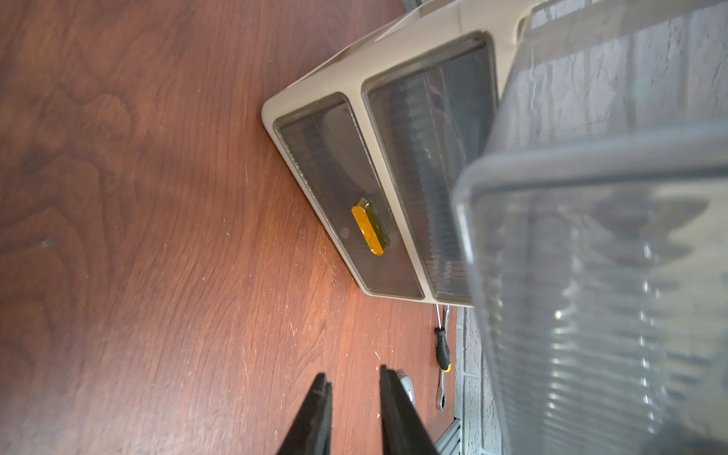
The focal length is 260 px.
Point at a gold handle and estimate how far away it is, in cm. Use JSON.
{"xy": [362, 211], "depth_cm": 19.1}
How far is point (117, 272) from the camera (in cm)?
12.2
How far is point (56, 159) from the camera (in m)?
0.107
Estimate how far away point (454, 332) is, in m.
0.637
